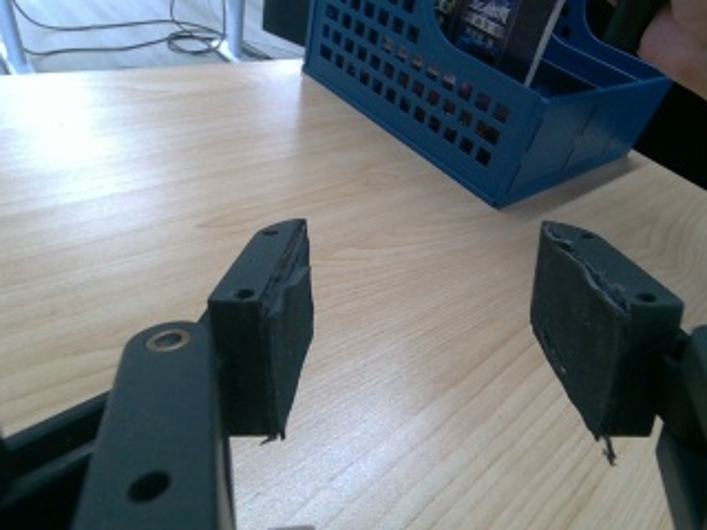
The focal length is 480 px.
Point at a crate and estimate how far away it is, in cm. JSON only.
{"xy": [515, 138], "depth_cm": 33.6}
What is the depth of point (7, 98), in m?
0.32
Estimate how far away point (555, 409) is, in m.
0.23
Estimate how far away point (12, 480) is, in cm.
6.0
